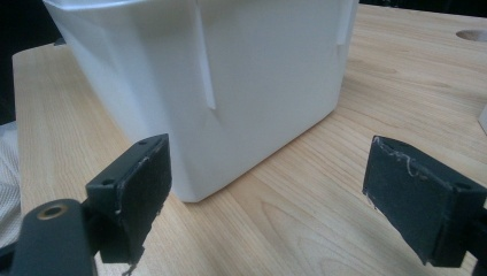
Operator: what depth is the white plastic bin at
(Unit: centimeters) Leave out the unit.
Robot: 12.2
